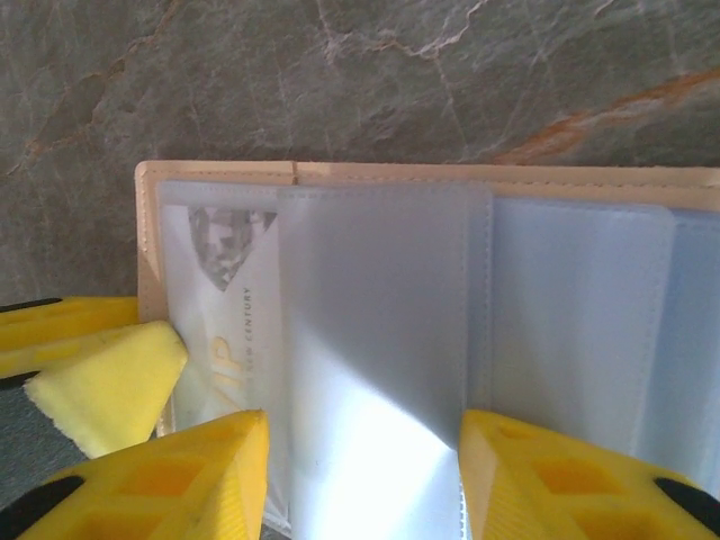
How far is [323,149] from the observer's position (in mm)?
110

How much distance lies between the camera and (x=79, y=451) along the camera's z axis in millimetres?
100

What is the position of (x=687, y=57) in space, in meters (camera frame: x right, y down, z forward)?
(0.054, -0.034, 0.072)

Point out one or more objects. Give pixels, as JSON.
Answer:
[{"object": "loose clear pocket", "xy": [381, 291]}]

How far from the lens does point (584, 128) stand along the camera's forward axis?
0.081m

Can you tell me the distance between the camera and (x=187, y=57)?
5.13 inches

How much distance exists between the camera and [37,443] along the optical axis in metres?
0.095

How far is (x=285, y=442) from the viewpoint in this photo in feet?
0.370

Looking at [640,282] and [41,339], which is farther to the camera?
[41,339]

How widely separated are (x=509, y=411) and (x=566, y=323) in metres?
0.021

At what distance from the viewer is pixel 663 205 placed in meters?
0.073

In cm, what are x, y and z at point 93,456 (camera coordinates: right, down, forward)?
(-6.3, 4.4, 10.1)

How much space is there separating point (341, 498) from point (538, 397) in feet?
0.173

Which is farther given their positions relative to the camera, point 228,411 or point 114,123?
point 114,123

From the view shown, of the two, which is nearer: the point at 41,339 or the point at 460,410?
the point at 460,410

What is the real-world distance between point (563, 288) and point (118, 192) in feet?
0.483

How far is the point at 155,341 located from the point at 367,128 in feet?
0.268

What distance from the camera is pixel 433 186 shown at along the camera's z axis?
0.277 feet
